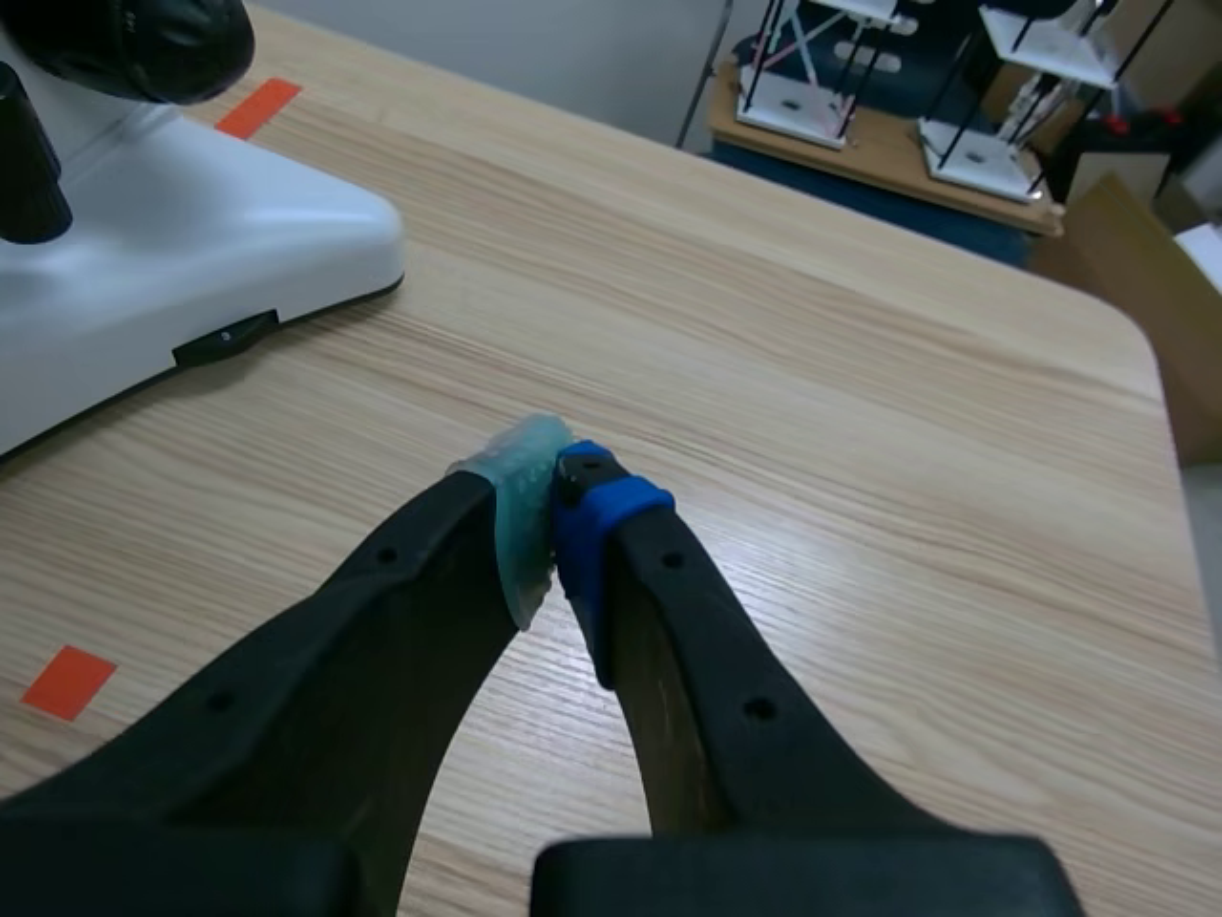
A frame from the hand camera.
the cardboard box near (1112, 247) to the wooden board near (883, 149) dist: 60.3 cm
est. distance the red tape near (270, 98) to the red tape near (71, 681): 33.7 cm
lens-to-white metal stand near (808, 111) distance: 106.0 cm
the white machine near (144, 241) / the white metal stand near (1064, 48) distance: 110.8 cm
